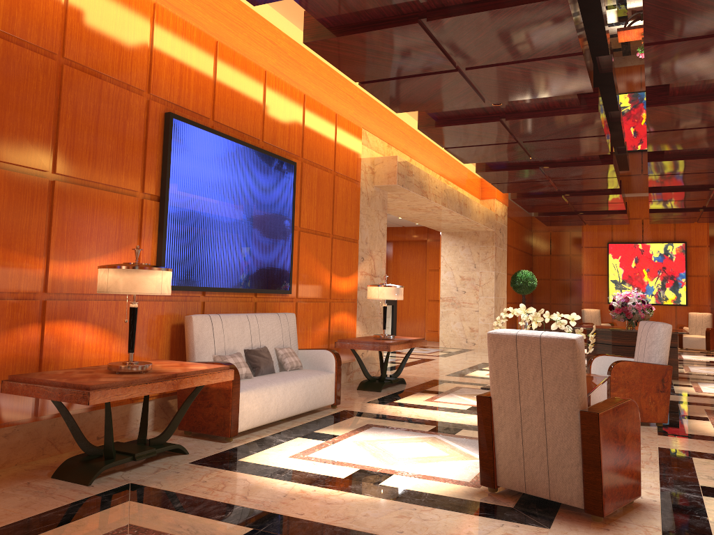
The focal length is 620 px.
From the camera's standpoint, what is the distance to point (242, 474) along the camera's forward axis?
12.7 feet

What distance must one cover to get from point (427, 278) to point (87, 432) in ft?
41.2

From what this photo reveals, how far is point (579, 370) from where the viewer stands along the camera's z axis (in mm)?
3217

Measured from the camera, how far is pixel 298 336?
6942mm

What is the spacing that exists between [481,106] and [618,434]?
4.72 m

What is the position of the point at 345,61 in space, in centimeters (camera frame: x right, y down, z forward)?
(-11, -167, 570)

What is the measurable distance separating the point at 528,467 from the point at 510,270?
47.4 ft

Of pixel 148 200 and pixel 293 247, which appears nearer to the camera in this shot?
pixel 148 200

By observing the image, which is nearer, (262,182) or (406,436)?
(406,436)

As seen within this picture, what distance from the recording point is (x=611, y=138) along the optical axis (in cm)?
1136

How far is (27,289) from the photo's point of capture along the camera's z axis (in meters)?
3.93

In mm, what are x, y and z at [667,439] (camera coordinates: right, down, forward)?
(2628, 1663, 5227)

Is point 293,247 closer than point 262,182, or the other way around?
point 262,182

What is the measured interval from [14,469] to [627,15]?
268 inches

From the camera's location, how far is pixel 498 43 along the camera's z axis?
519 centimetres

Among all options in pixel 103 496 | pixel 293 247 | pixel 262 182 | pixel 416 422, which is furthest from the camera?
pixel 293 247

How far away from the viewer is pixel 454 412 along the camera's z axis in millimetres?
6155

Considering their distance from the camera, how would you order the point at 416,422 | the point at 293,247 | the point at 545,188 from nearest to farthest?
the point at 416,422 → the point at 293,247 → the point at 545,188

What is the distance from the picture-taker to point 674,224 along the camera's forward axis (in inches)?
669

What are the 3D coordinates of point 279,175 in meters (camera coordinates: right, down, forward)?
(-0.82, -0.71, 6.51)

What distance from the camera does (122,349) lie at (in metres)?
4.63

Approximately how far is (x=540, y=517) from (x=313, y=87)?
18.0 ft

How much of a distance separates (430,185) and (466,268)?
4848 mm
